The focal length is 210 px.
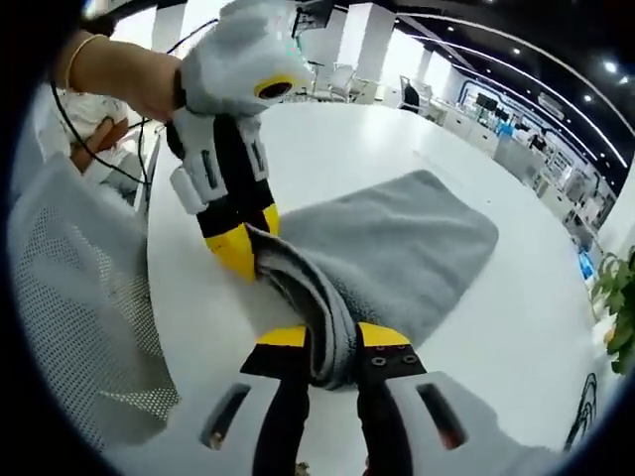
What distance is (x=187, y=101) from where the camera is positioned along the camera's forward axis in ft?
0.280

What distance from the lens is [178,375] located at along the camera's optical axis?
0.100m

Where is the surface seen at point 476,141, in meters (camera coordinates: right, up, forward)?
(1.800, 1.090, 1.891)

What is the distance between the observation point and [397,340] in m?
0.084

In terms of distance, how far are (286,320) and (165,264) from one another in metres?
0.137

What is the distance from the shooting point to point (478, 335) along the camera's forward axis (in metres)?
0.155

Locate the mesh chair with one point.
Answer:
(79,327)

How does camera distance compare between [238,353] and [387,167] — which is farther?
[387,167]

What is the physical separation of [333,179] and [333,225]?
102mm

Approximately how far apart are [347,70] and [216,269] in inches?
140.68

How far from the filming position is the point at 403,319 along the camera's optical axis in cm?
15.7

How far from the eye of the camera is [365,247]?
21.4 centimetres

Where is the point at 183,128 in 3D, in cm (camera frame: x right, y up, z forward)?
(-8.7, 6.2, 9.3)

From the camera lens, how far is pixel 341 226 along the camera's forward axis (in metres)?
0.229

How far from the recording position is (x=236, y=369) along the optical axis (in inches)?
4.66

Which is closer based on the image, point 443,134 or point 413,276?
point 413,276

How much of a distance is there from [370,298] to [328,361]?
0.082m
